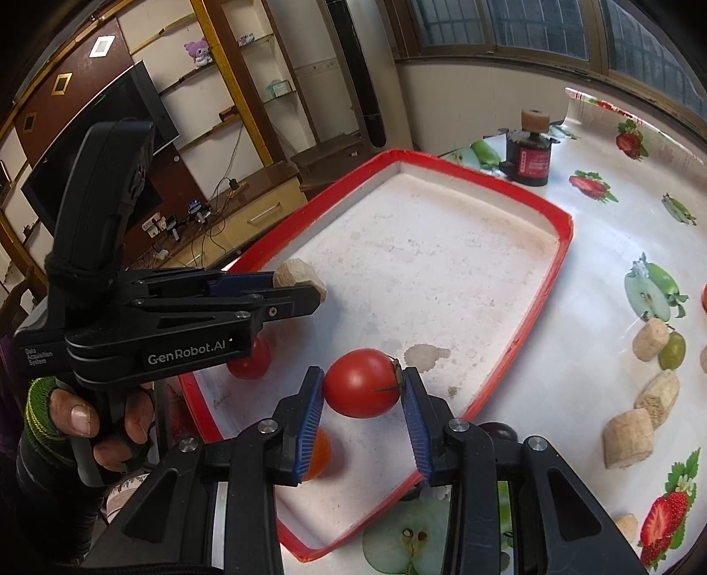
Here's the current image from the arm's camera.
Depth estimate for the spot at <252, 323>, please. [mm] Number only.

107

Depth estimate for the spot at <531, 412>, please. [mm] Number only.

128

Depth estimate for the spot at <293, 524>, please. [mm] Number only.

117

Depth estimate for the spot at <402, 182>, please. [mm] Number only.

274

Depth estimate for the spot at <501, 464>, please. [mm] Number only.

65

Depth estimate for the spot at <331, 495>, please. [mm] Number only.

126

